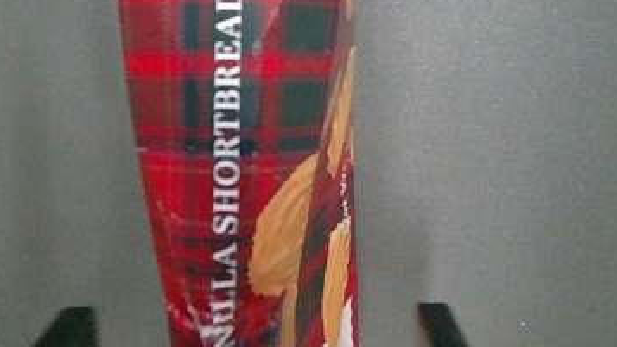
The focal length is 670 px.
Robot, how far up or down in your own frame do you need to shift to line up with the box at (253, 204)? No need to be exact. Up 4 cm.
